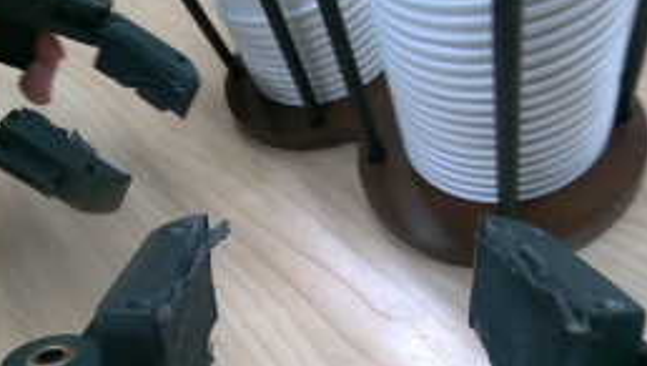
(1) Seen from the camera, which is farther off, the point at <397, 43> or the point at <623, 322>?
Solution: The point at <397, 43> is the more distant one.
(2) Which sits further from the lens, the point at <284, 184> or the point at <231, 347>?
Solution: The point at <284, 184> is the more distant one.
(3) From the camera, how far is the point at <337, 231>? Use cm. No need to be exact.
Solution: Approximately 23 centimeters.
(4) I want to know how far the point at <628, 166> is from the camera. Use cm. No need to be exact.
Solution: It's 19 centimeters away.
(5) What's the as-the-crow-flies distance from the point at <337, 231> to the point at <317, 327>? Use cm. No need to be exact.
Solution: Close to 4 centimeters.
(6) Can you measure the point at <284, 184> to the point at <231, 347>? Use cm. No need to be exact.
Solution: Around 8 centimeters.
